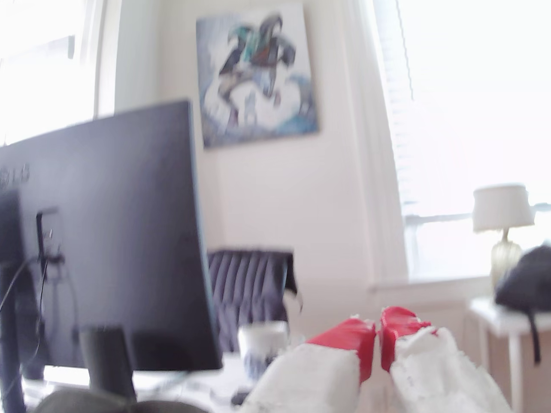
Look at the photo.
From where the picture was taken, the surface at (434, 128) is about 59 inches away.
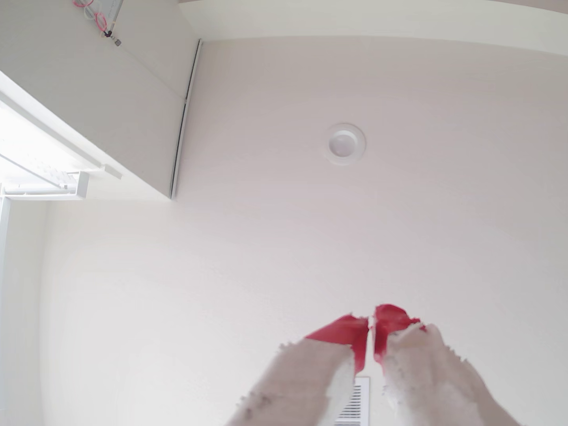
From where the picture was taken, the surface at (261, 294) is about 28 inches away.
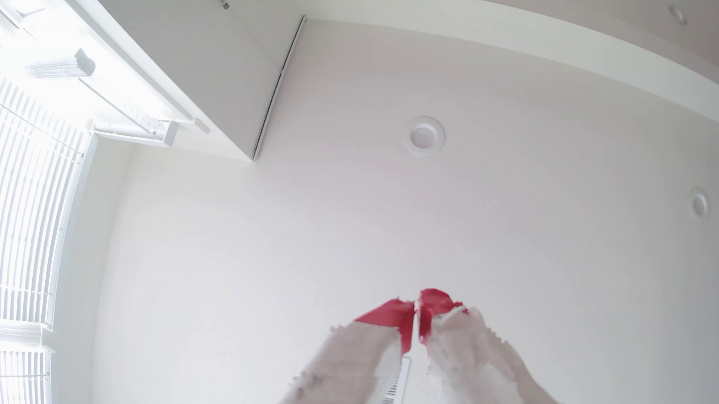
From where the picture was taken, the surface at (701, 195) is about 26 inches away.
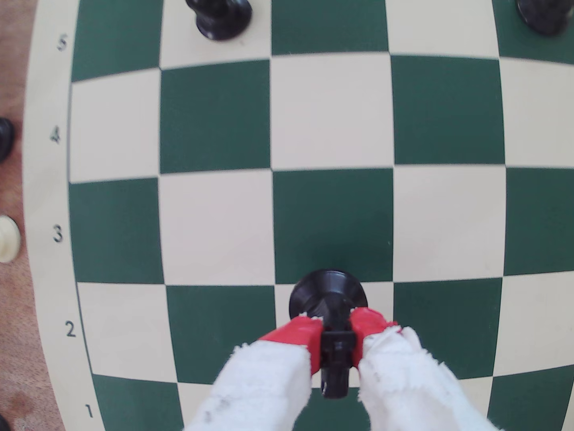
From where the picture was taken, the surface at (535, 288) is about 6 inches away.
